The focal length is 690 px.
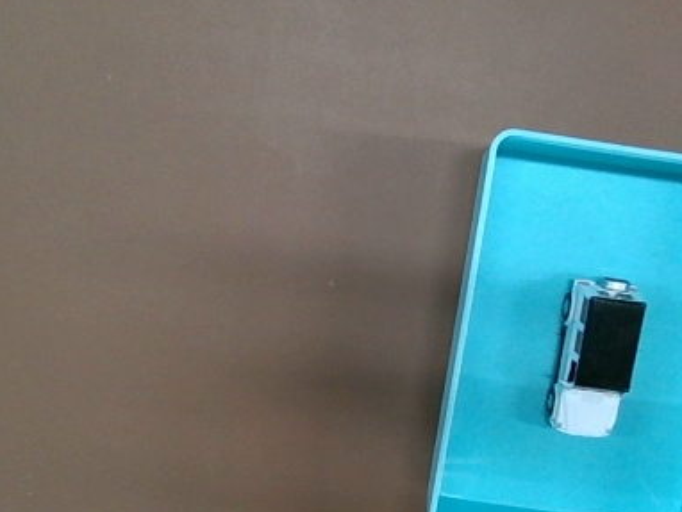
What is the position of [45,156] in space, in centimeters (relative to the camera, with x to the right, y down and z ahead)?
(-23.5, -7.9, 56.5)

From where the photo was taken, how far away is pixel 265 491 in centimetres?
59.6

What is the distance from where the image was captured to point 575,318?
1.711 ft

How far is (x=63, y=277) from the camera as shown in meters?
0.579

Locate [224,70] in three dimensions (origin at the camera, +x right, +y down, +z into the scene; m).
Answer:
(-0.090, -0.143, 0.546)

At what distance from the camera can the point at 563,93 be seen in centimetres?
53.1

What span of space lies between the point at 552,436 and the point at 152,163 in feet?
1.309

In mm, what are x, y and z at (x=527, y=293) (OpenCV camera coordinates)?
(152, 31, 555)

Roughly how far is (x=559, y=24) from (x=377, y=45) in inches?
5.46

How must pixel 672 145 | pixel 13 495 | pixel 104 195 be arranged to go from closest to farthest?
pixel 672 145
pixel 104 195
pixel 13 495

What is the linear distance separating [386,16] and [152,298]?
292 mm

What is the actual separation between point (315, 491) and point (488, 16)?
41.4cm

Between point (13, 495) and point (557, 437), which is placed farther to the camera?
point (13, 495)

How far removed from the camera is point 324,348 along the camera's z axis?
573 mm

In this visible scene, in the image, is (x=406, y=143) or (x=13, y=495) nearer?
(x=406, y=143)

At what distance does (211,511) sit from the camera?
60.2cm

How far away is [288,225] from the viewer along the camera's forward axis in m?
0.560

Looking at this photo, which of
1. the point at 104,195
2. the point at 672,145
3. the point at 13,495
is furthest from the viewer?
the point at 13,495

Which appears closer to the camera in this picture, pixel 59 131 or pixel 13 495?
pixel 59 131

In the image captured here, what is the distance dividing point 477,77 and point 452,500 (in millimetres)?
351

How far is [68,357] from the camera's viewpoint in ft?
1.933

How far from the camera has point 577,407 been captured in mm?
526

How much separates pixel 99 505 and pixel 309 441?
199mm
